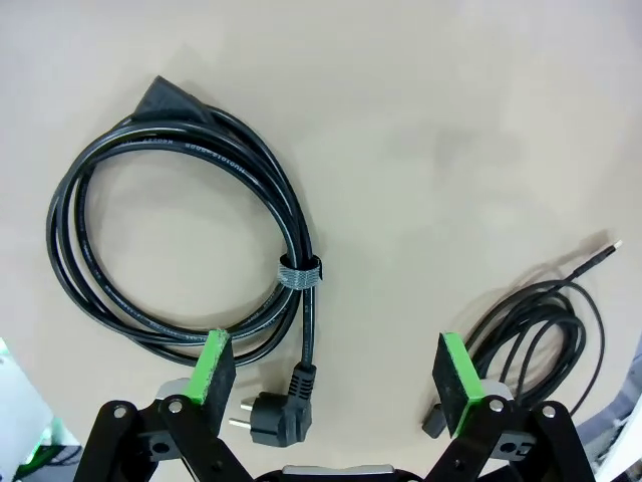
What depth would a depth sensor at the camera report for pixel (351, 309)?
I'd estimate 219 millimeters.
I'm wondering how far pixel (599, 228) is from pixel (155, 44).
Roughly 318 millimeters in a straight line.
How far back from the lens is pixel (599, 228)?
It's about 222 millimeters away.
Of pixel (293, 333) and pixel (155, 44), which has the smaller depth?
Pixel (155, 44), I think.
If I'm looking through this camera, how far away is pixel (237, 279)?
Roughly 201 millimeters.
